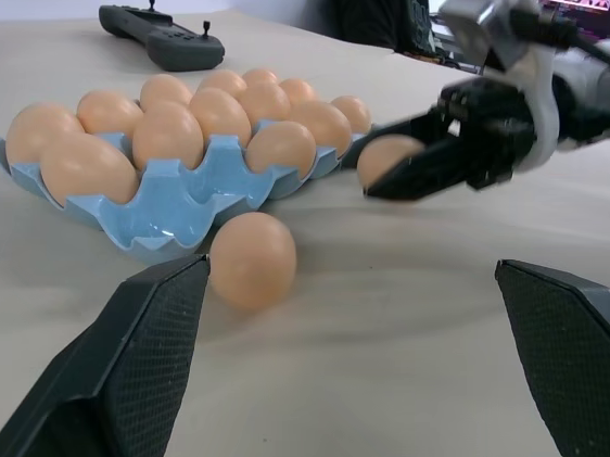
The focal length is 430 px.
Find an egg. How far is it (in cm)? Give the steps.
Location: (40, 123)
Edge pixels: (5, 151), (68, 110)
Span in the image = √((68 − 5)² + (151 − 110)²) = 75 px
Actual span ≈ 4.0 cm
Distance = focal length × actual span / span in the image = 430 × 4.0 / 75 = 22.9 cm
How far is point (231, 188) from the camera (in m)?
0.240
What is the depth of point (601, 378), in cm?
6.6
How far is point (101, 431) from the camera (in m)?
0.058
